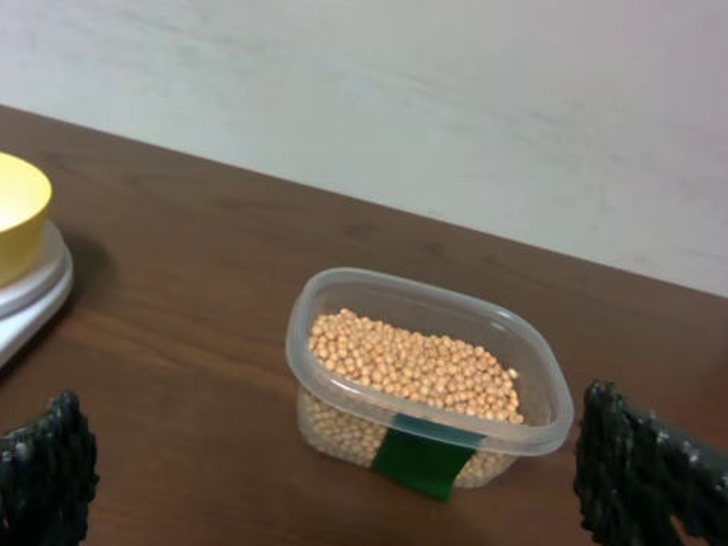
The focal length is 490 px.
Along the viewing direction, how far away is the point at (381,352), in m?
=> 0.286 metres.
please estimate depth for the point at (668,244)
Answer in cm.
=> 64.3 centimetres.
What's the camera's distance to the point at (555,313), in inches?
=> 19.3 inches.
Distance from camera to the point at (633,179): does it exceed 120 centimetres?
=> No.
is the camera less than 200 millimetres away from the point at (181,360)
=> No.
